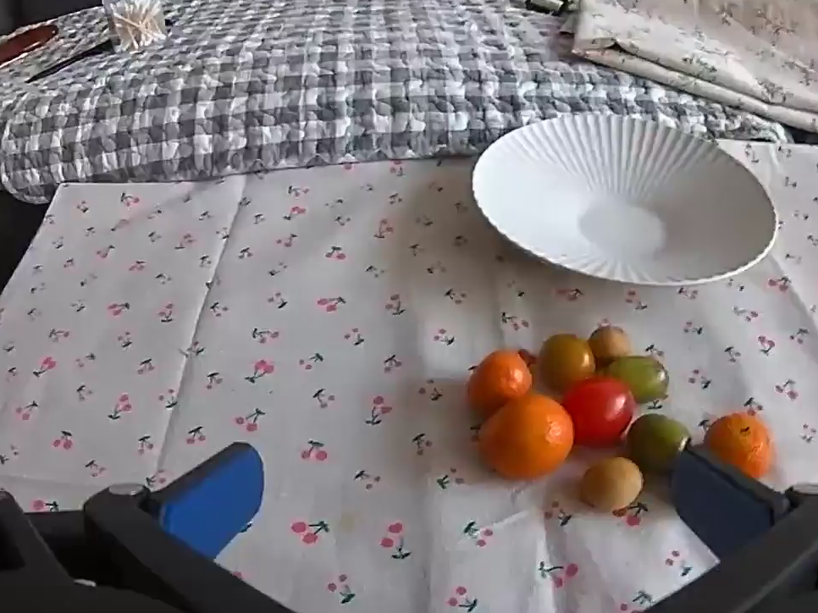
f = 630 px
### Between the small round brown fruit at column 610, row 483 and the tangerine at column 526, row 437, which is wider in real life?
the tangerine

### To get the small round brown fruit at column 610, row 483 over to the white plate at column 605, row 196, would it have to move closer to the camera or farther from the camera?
farther

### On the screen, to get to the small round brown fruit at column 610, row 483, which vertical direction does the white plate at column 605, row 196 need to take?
down

